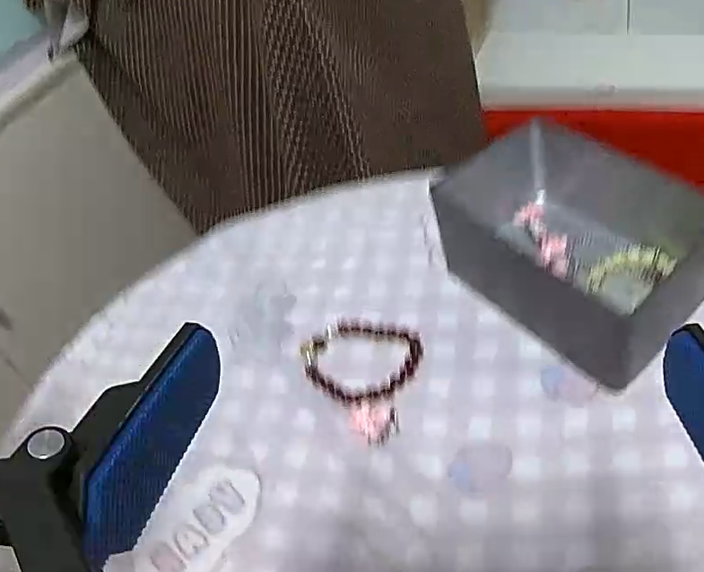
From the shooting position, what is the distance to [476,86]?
3.408 ft

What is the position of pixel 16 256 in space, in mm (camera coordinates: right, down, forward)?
(-540, -18, 773)

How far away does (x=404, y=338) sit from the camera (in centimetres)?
32.9

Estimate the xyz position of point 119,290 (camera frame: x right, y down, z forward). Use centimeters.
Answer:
(-43.8, 2.5, 98.5)

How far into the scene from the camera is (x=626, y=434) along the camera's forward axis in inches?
9.68

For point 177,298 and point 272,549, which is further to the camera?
point 177,298

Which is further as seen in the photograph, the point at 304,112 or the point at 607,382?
the point at 304,112

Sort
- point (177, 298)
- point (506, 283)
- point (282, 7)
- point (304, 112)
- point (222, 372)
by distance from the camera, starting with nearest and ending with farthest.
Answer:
1. point (506, 283)
2. point (222, 372)
3. point (177, 298)
4. point (282, 7)
5. point (304, 112)

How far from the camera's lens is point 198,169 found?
3.170ft

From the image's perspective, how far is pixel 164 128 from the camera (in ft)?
3.023

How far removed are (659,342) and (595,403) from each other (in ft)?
0.154

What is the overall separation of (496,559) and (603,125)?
995 mm

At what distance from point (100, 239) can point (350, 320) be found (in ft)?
2.434

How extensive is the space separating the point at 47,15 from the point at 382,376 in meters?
0.861

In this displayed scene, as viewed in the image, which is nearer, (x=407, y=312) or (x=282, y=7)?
(x=407, y=312)

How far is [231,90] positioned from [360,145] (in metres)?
0.216

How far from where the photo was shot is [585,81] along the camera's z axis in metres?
1.015

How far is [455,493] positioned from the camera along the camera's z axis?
25.7cm

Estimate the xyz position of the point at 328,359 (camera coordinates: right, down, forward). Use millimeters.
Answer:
(-15, 45, 334)

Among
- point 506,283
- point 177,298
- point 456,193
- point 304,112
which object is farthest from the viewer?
point 304,112

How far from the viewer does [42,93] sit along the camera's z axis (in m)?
0.767

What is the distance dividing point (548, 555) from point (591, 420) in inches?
2.94

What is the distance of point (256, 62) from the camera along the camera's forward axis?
0.695 metres
